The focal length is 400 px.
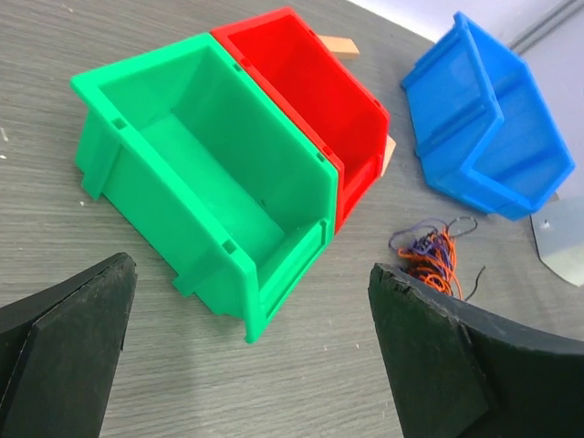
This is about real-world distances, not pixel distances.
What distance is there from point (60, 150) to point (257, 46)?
193 millimetres

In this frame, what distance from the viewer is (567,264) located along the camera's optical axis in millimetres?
595

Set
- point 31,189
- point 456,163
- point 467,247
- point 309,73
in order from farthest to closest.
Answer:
point 467,247 > point 456,163 > point 309,73 > point 31,189

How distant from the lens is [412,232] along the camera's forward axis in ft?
1.491

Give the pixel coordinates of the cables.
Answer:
(430, 255)

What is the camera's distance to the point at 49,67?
284 mm

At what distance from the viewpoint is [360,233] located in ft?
1.319

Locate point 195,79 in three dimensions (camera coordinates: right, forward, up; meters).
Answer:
(-0.075, 0.298, 0.107)

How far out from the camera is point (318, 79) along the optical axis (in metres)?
0.384

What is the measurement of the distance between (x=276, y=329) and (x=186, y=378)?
7.8cm

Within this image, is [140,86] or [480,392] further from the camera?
[140,86]

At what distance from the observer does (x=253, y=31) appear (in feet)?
1.061

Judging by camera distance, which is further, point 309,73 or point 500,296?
point 500,296

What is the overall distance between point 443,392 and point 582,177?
0.875m

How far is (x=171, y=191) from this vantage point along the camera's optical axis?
206mm

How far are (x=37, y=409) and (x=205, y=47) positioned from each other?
0.257m

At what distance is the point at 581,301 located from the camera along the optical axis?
24.24 inches

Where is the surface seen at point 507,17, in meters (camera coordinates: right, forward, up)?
(0.427, 0.816, 0.401)
